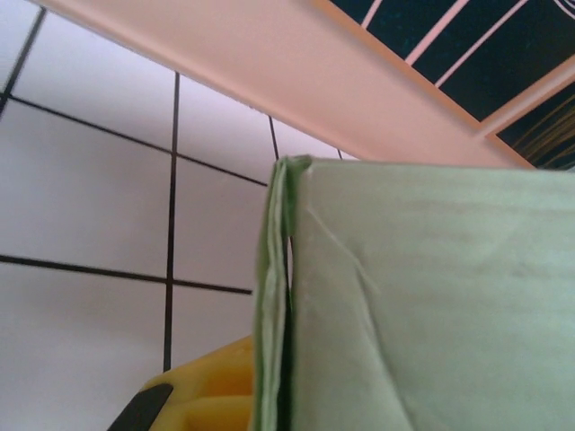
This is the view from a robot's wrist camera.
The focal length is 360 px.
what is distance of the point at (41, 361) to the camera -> Roughly 148 mm from the viewpoint.
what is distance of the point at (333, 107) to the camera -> Roughly 412 mm from the viewpoint.
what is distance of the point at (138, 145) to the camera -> Roughly 241 mm from the viewpoint.
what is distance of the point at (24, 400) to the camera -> Roughly 139 mm from the viewpoint.
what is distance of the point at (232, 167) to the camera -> Roughly 288 mm from the viewpoint.
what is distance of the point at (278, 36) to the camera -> Roughly 334 mm from the viewpoint.
